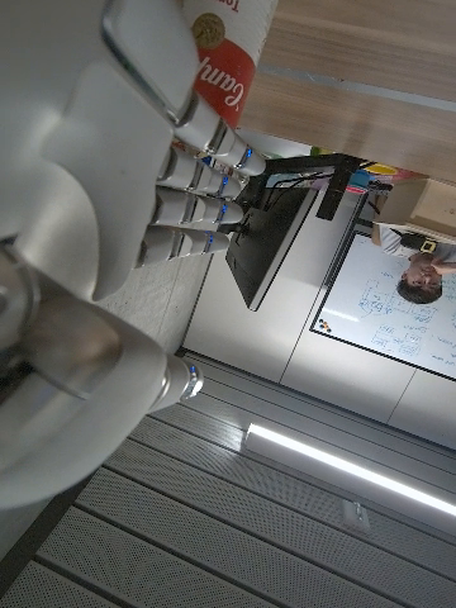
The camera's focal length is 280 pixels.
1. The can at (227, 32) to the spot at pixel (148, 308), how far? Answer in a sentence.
They're about 4.4 feet apart.
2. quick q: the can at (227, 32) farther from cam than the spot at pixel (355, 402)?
no
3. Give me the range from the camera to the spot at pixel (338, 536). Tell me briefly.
About 5.1 feet.
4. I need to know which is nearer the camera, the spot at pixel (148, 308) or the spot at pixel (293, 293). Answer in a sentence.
That would be the spot at pixel (148, 308).
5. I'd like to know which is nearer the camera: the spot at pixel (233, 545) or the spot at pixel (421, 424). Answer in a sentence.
The spot at pixel (233, 545) is the nearer one.
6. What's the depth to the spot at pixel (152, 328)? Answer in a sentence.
The depth is 5.4 feet.
